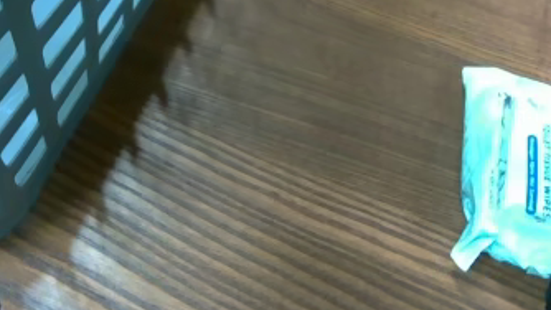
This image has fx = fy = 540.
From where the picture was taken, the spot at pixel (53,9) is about 178 mm away.
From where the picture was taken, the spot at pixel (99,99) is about 293 mm away.
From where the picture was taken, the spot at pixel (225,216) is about 272 mm away.
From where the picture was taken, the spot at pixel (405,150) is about 303 mm away.
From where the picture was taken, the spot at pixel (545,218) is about 245 mm away.
